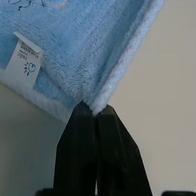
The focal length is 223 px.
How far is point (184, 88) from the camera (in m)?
0.173
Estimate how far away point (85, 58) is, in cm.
13.5
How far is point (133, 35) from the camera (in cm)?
12.4
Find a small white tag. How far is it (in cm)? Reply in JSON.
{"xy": [26, 59], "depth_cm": 13.7}
